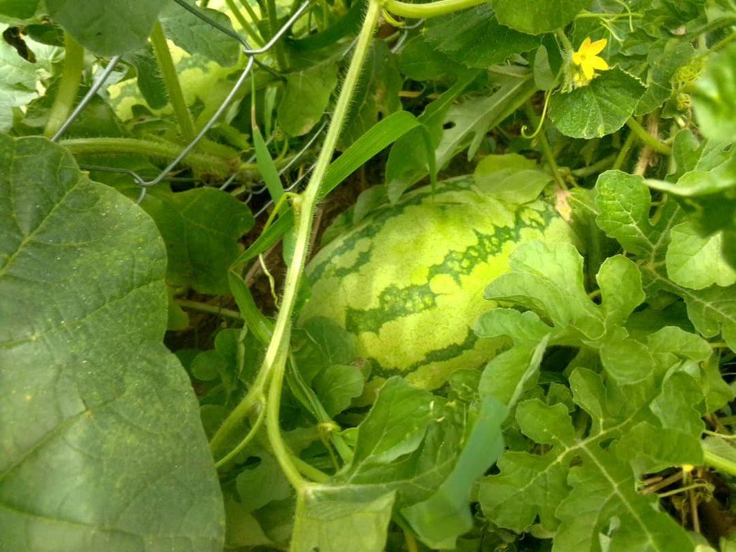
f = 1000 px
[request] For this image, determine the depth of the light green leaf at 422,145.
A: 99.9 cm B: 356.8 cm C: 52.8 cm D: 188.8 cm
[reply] A
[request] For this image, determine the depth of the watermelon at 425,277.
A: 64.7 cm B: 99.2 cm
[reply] B
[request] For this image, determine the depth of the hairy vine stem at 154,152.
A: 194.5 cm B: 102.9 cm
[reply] B
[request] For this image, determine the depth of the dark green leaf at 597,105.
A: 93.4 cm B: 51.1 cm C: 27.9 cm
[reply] A
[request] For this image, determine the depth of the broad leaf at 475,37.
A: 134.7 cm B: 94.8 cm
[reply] B
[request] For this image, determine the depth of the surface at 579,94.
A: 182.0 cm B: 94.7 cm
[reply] B
